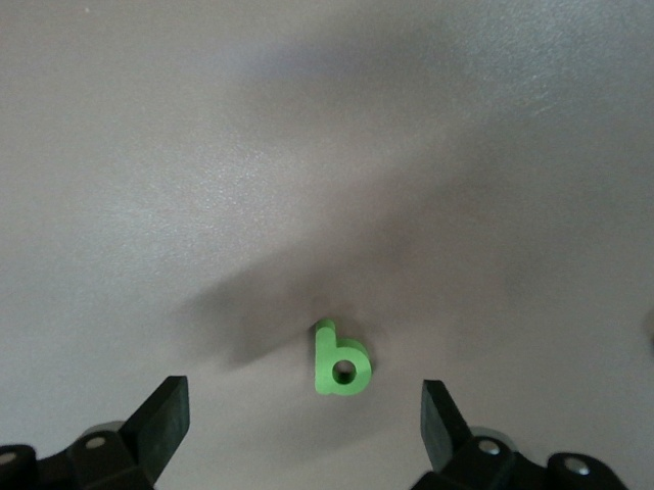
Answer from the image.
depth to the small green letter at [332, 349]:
17 centimeters
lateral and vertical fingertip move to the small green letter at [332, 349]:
right 1 centimeter; up 2 centimeters
